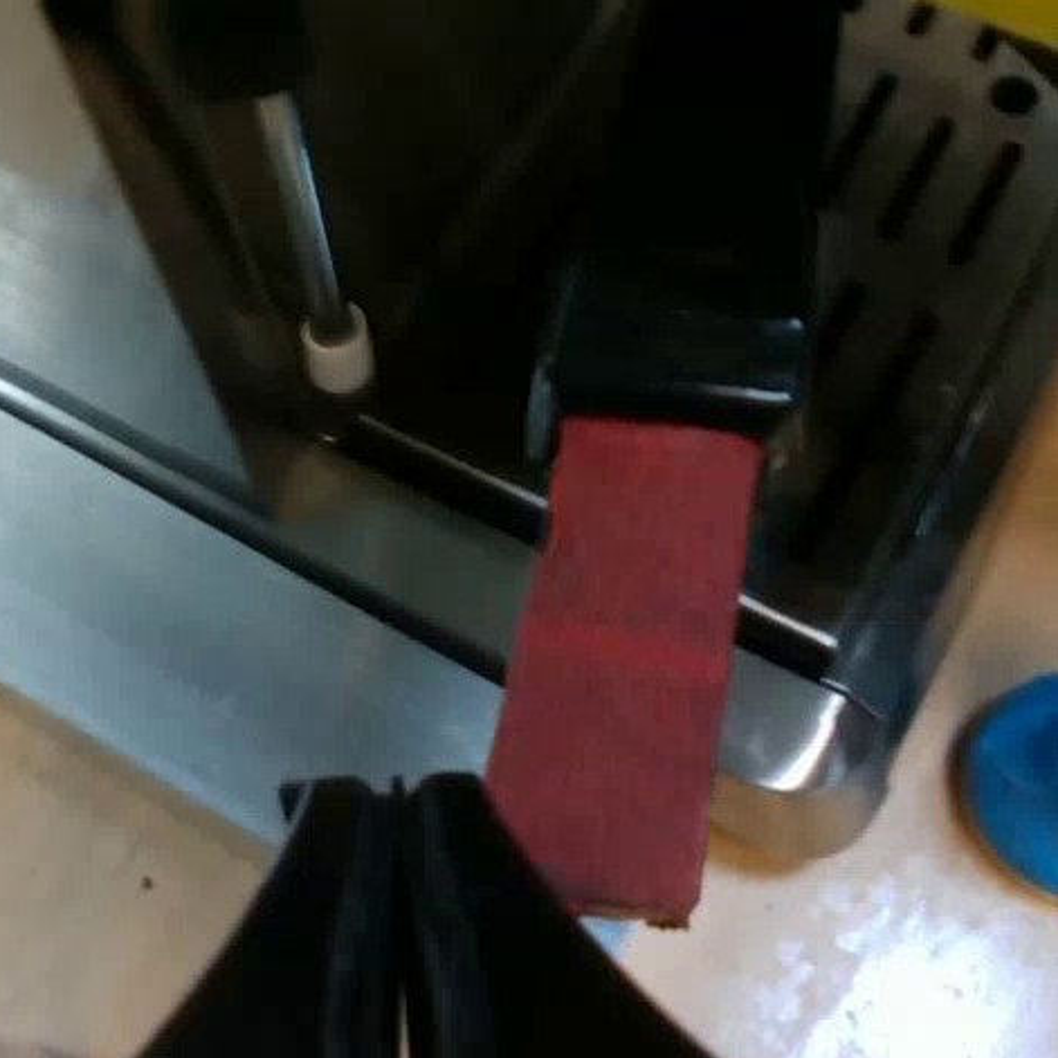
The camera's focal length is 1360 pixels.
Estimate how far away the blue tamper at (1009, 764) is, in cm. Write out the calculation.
Actual size: about 3.9 cm
Edges: (1009, 690), (1009, 870)
Size in pixels = 870 - 690 = 180 px
Distance = focal length * actual size / size in pixels = 1360 * 3.9 / 180 = 29.5 cm
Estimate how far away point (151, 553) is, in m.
0.285
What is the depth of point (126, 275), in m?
0.223
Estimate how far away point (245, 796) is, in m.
0.264
